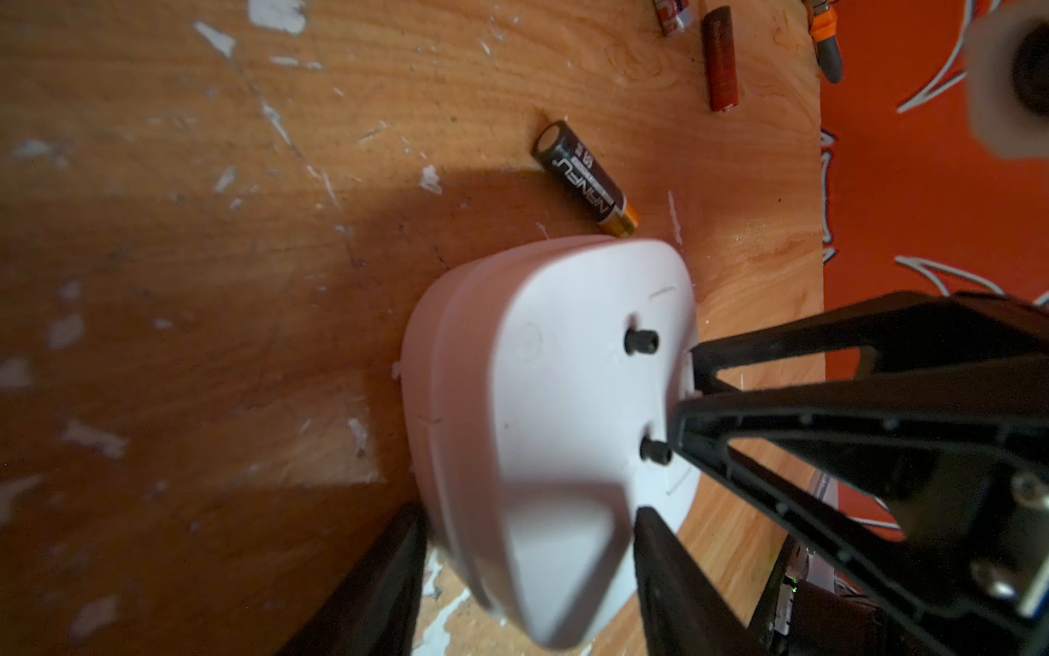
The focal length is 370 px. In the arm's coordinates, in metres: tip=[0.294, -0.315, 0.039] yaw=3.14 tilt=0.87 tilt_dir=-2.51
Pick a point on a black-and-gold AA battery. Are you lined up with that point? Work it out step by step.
Black-and-gold AA battery: at (566, 158)
Going straight down, the gripper lands at: (531, 525)
Offset right in the picture ≈ 0.023 m
Offset up in the picture ≈ 0.098 m
Picture right, in the arm's axes = (cos(yaw), sin(yaw)) = (cos(3.14), sin(3.14)) = (-1.000, 0.002)
Picture up, in the arm's axes = (-sin(yaw), cos(yaw)) = (-0.002, -1.000)
Move = offset right × picture right + offset up × picture up = 0.023 × (-1.000, 0.002) + 0.098 × (-0.002, -1.000) = (-0.023, -0.098) m
New position = tip + move = (0.294, -0.315) + (-0.023, -0.098) = (0.271, -0.413) m
Length of the move = √((-0.023)² + (-0.098)²) = 0.101 m
Lined up (within 0.02 m)? 0.101 ≥ 0.02, so no
